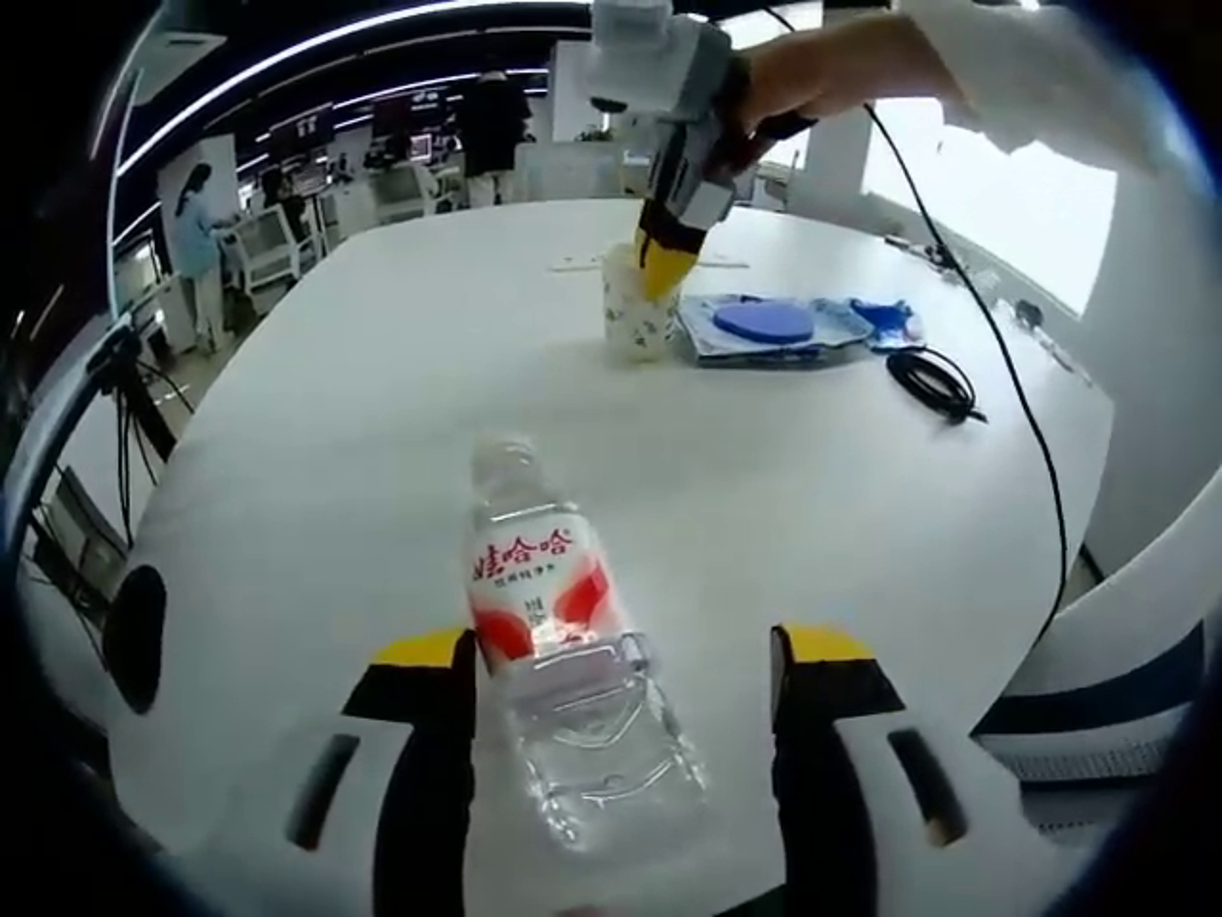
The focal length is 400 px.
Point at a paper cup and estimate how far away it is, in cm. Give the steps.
Position in the image: (638, 323)
Edges: (603, 304), (678, 301)
Size in the image = sqrt((678 - 603)^2 + (304 - 301)^2) = 75 px
Real size: about 5.5 cm
Distance = focal length * real size / size in the image = 400 * 5.5 / 75 = 29.3 cm
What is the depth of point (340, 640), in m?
0.137
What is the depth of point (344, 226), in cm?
355.3
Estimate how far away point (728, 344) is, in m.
0.327
